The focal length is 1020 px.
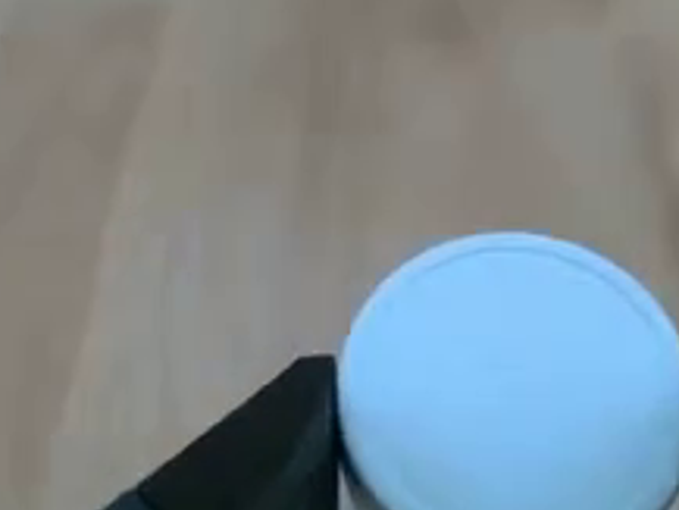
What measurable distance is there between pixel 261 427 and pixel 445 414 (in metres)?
0.017

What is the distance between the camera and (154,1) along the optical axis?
0.318 metres

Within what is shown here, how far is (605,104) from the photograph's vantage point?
0.907ft

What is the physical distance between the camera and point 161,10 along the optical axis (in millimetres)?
314

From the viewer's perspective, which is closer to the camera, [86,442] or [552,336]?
[552,336]

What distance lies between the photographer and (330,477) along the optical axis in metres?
0.094

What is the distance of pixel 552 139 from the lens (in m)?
0.269

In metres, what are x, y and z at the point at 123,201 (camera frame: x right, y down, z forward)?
(-0.055, -0.014, 0.263)

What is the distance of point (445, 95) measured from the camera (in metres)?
0.283

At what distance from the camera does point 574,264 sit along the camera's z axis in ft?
0.330

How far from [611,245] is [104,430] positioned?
0.125 metres

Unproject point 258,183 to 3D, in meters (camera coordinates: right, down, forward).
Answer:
(-0.021, -0.019, 0.265)

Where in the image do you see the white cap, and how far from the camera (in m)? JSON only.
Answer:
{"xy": [517, 455], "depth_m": 0.092}

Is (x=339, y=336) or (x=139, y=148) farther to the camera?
(x=139, y=148)

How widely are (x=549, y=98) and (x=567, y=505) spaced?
0.205 meters

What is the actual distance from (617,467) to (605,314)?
15 mm

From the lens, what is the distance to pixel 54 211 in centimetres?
26.2

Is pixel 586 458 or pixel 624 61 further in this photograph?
pixel 624 61
